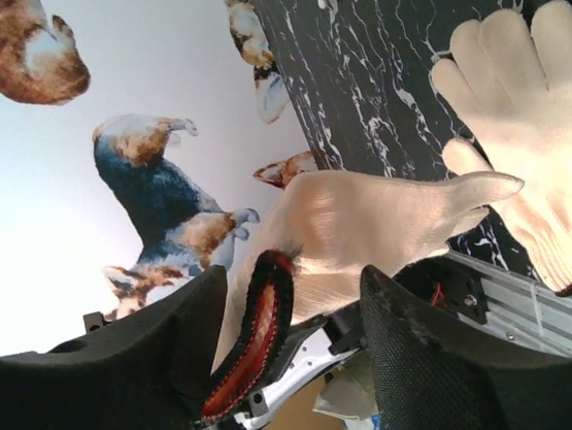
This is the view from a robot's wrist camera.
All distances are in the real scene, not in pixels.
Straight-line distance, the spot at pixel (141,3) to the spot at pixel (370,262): 639 millimetres.
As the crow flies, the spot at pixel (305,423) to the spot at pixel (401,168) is 821 millimetres.
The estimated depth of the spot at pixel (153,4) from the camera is 651 millimetres.
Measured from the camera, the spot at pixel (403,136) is 425 millimetres away.
